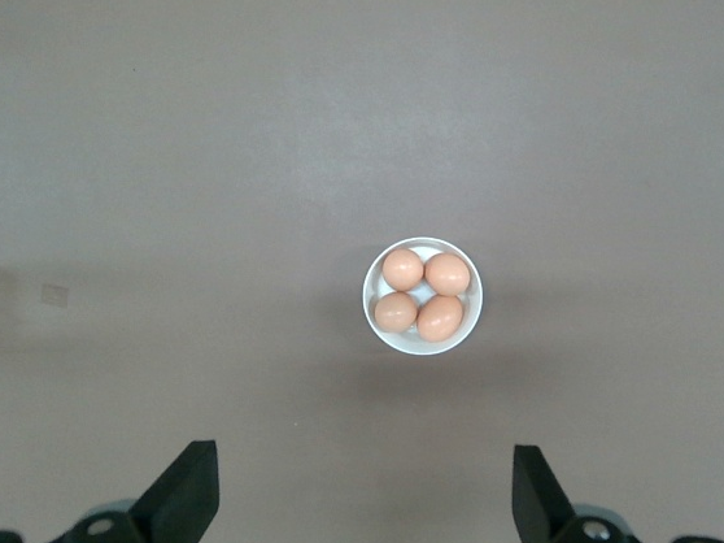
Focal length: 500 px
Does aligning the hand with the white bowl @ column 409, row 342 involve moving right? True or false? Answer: true
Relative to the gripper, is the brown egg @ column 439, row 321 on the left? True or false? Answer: false
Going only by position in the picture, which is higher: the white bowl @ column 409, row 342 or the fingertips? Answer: In the picture, the white bowl @ column 409, row 342 appears higher than the fingertips.
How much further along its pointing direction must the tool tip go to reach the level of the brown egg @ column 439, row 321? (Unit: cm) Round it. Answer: 34 cm from the fingertips.
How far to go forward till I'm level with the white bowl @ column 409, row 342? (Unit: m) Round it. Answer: Roughly 0.35 m ahead of the tips.
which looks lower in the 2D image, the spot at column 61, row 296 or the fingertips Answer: The fingertips are lower in the 2D image.
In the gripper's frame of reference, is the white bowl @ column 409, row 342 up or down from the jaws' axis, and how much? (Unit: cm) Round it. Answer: Move 5 cm down.
